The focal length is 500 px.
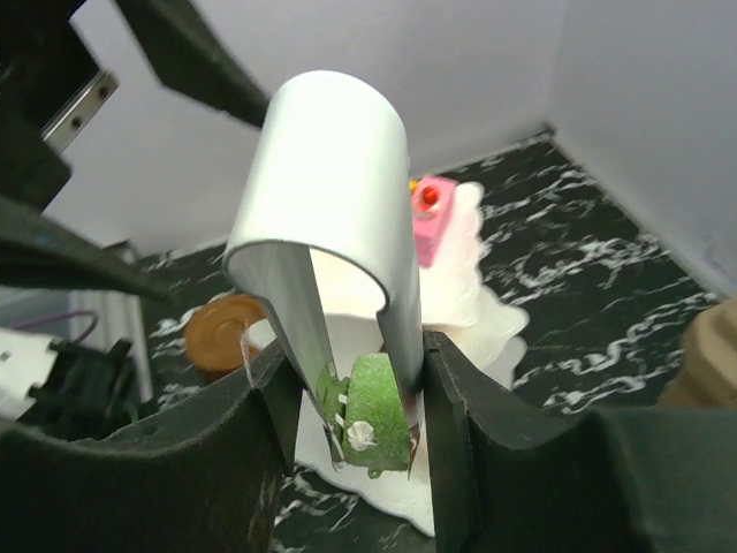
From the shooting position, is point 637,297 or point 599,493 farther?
point 637,297

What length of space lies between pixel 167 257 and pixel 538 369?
0.553 metres

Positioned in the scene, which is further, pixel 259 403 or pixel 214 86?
pixel 214 86

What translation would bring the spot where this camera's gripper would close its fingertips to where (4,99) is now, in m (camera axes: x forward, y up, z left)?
(0.043, 0.086, 0.136)

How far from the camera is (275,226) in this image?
75 millimetres

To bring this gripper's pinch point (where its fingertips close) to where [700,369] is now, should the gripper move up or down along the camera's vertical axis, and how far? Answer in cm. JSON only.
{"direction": "down", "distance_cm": 5.8}

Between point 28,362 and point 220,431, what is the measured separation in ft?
1.566

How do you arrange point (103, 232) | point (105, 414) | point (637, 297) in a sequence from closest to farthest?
point (105, 414), point (637, 297), point (103, 232)

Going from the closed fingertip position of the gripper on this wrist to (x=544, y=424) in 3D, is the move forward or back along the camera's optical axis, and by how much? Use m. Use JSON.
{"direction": "back", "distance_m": 0.074}

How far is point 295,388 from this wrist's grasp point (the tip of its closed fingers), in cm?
3.2

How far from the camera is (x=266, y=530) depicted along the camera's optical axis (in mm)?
97

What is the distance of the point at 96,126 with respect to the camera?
24.86 inches

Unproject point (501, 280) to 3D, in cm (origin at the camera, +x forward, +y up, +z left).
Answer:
(67.7, -0.6, -18.2)

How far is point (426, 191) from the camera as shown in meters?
0.364

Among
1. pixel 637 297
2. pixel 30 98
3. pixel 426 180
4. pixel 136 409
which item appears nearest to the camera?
pixel 30 98

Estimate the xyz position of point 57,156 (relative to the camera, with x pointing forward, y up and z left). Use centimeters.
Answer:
(22.1, 5.2, 13.5)

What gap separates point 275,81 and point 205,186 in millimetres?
188

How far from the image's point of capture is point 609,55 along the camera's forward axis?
71.3 centimetres

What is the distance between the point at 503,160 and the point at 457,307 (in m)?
0.568

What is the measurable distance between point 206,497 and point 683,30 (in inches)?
29.69

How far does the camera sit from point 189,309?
2.260ft

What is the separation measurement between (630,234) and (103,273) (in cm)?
71.3

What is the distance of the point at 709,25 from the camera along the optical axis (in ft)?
1.864

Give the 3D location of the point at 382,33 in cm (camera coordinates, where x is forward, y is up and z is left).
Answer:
(67.7, 32.8, -2.0)

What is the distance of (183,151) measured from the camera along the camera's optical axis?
696mm

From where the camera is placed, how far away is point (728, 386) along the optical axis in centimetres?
37.6

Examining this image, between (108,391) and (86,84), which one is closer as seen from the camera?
(86,84)
